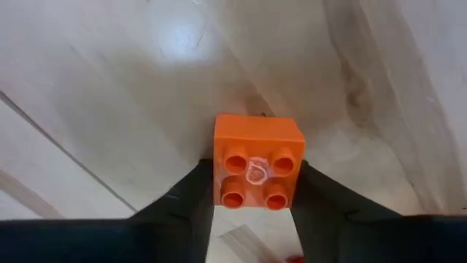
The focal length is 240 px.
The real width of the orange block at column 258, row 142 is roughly 0.032 m.
